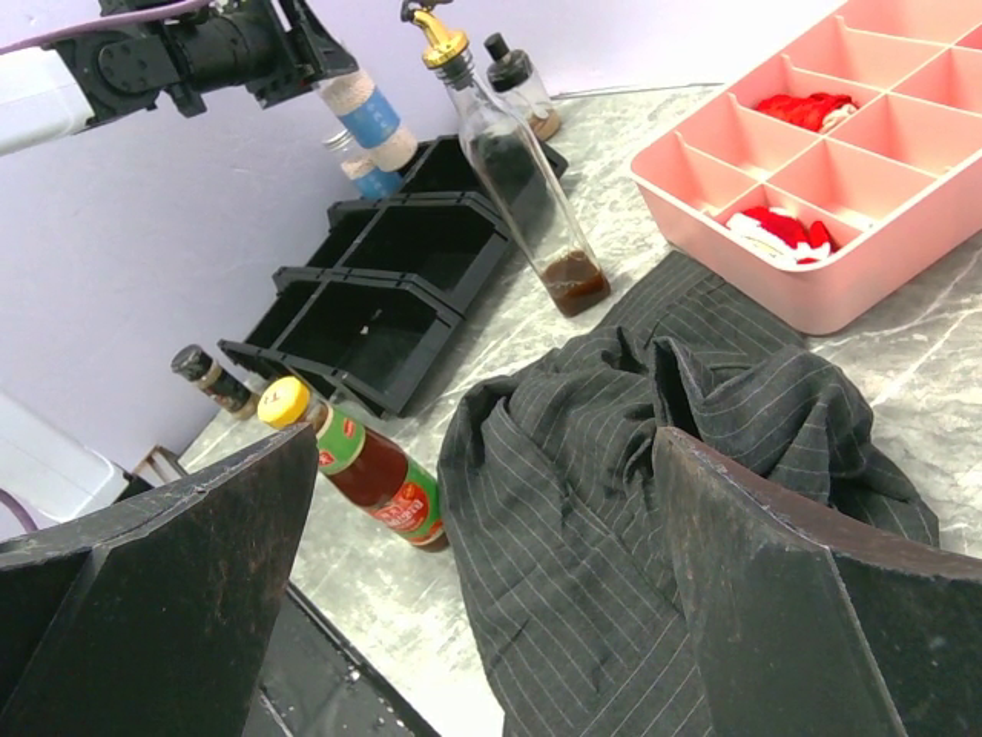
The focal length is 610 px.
Q1. Report fingertip-to-yellow cap seen at column 284, row 403 range. Answer in cm. Number only.
A1. 26.0

Q2. Robot, is the dark striped cloth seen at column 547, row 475 under 10 centimeters from your finger tips? Answer yes or no.
A2. No

